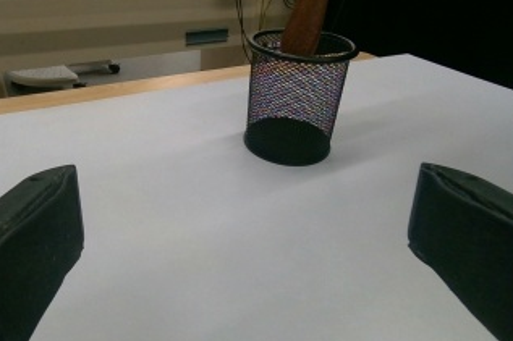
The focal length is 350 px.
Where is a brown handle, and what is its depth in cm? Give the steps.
Position in the image: (306, 23)
Endpoints: (296, 4), (324, 11)
Span in the image = sqrt((324 - 296)^2 + (11 - 4)^2) = 29 px
Real span ≈ 2.4 cm
Depth = focal length * real span / span in the image = 350 * 2.4 / 29 = 29.0 cm
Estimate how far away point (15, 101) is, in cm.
44.8
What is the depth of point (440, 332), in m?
0.185
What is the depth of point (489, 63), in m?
0.867
